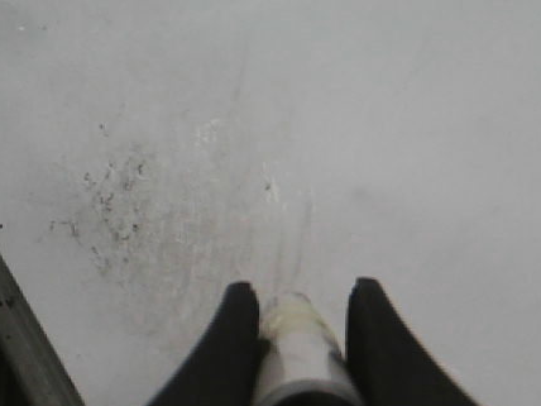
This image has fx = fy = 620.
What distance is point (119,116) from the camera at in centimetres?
32.8 centimetres
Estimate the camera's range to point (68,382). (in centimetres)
28.8 centimetres
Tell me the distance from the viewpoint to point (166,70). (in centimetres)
32.5 centimetres
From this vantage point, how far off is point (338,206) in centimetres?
26.3 centimetres
